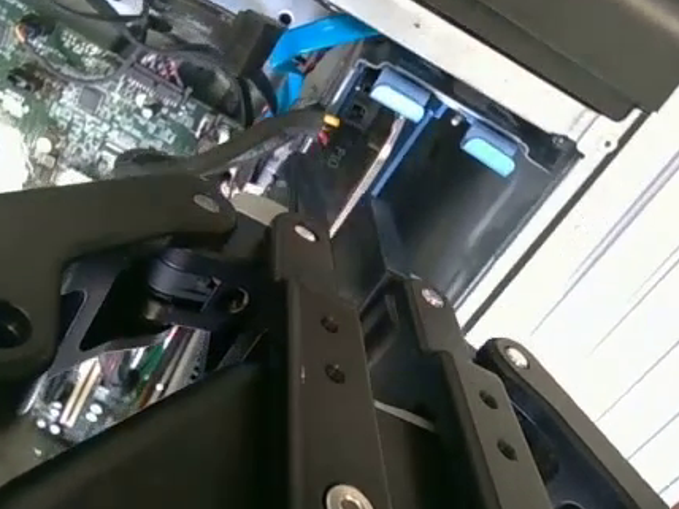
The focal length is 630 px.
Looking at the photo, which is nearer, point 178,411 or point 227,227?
point 178,411

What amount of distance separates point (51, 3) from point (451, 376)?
0.318 metres

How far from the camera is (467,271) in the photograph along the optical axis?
0.221 meters

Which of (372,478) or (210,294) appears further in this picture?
(210,294)

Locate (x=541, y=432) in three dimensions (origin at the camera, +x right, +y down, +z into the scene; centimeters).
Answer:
(3.4, 3.0, 10.9)

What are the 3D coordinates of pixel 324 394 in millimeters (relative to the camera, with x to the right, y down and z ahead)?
(-2, 18, 80)

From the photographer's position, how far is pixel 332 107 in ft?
0.623

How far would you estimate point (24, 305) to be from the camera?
71 millimetres

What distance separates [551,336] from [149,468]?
365 millimetres

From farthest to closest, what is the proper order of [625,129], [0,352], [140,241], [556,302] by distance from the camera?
1. [556,302]
2. [625,129]
3. [140,241]
4. [0,352]

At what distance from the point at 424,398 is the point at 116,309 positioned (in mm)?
51

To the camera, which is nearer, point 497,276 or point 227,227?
point 227,227

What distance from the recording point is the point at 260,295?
10.7 centimetres

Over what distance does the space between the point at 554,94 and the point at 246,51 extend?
0.272 feet

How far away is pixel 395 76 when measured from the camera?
0.182 m

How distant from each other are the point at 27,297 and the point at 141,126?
0.932ft

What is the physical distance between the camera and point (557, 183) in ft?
0.606

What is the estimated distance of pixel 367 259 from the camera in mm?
138

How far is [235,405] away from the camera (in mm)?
82

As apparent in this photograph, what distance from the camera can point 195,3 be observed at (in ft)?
0.465

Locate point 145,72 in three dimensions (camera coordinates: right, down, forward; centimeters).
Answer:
(-10.1, -9.5, 31.7)

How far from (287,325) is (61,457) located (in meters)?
0.035

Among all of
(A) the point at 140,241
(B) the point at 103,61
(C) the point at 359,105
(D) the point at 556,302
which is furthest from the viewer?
(D) the point at 556,302
